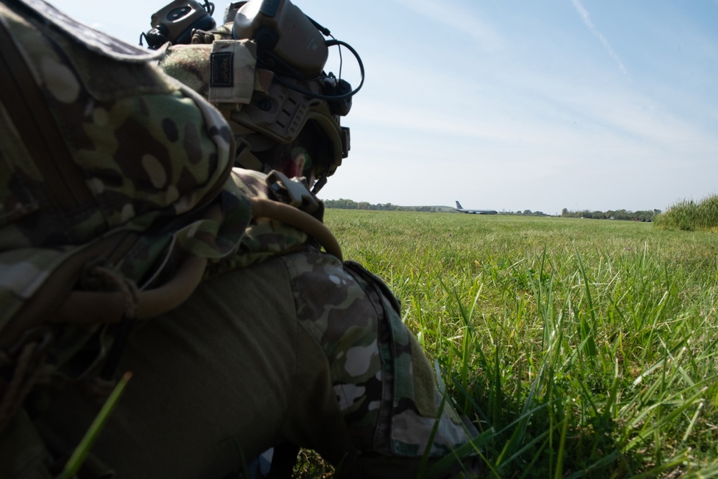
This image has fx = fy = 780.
[request] The black cable @ column 328, row 96 and the velcro patch @ column 231, row 72: distance, in m? Leave out the unit.
[reply] 0.17
[request] Ignore everything else; how wide is the velcro patch @ column 231, row 72, in m? Leave out the unit.
[reply] 0.07
[request] how long the velcro patch @ column 231, row 72 in real life
[m] Leave out the unit.
[reply] 0.10
[request] So how far away from us is the black cable @ column 328, row 96 in this picture, in m? Leave out the unit.
[reply] 1.31
